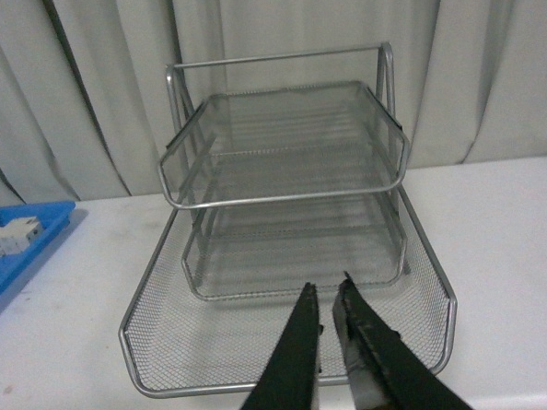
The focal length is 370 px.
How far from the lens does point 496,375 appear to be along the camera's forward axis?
34.4 centimetres

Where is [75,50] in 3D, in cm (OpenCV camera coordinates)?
(-30.8, -24.0, 57.1)

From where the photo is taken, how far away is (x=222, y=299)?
1.398 feet

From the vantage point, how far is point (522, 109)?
606 mm

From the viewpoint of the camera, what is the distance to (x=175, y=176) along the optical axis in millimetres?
409

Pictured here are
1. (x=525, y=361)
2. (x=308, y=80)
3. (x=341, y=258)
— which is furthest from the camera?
(x=308, y=80)

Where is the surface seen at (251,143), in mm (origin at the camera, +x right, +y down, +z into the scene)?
(-39, -112, 671)

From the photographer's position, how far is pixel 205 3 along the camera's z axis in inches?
21.35

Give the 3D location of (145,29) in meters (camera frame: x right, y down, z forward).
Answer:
(-0.194, -0.266, 0.557)

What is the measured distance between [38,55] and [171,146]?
355mm

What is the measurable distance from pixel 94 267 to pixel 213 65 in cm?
35.8

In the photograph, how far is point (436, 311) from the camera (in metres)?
0.26

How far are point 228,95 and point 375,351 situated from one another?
0.59 m

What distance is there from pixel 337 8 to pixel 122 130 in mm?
412

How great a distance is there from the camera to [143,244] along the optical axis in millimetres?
594

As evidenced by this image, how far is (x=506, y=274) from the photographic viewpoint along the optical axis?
0.45 m

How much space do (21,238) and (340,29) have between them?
23.70 inches

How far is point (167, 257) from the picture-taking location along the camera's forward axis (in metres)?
0.37

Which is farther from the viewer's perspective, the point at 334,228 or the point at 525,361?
the point at 334,228

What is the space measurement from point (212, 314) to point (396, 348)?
40.1cm

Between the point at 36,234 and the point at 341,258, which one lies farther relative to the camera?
the point at 36,234

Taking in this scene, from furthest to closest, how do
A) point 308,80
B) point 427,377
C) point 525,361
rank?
point 308,80, point 525,361, point 427,377

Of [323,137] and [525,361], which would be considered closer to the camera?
[525,361]
